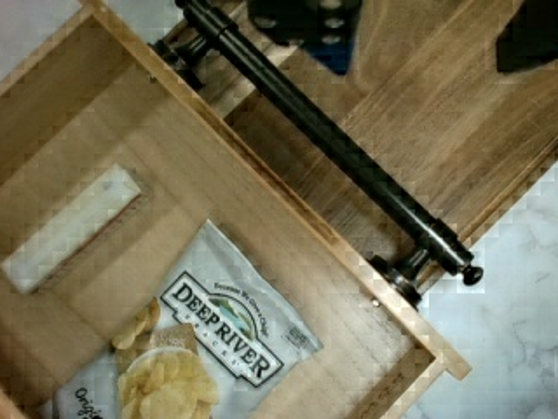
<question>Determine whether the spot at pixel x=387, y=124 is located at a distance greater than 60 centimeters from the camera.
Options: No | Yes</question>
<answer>No</answer>
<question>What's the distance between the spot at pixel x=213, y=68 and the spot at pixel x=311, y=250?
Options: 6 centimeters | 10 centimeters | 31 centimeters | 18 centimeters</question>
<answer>18 centimeters</answer>
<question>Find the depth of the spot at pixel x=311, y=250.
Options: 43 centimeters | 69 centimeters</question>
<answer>43 centimeters</answer>
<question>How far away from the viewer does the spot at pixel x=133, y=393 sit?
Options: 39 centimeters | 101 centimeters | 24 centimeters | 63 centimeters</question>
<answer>39 centimeters</answer>
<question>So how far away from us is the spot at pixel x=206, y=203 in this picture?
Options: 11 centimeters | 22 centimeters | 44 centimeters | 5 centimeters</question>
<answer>44 centimeters</answer>
